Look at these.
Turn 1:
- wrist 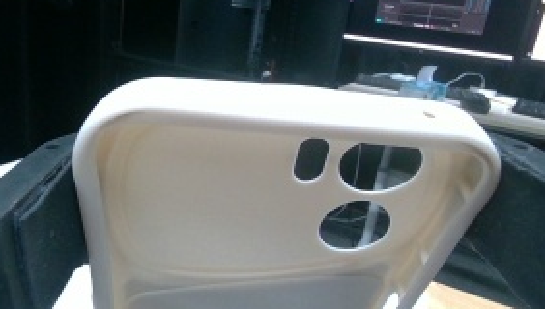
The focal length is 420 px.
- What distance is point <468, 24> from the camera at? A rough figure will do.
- 1532 mm
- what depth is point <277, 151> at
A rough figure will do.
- 80 mm
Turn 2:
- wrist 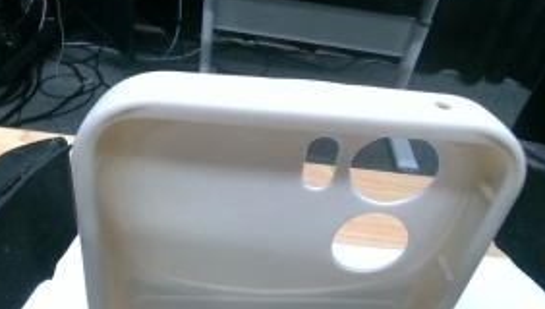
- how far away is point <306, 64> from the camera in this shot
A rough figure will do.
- 1931 mm
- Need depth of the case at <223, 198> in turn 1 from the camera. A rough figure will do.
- 83 mm
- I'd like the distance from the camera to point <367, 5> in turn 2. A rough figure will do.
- 1569 mm
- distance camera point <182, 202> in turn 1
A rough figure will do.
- 82 mm
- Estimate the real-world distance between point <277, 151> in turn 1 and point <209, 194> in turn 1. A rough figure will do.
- 16 mm
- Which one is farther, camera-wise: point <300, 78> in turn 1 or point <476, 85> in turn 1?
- point <300, 78> in turn 1
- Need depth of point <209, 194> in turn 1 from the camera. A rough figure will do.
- 83 mm
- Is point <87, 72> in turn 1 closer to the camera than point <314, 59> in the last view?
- yep
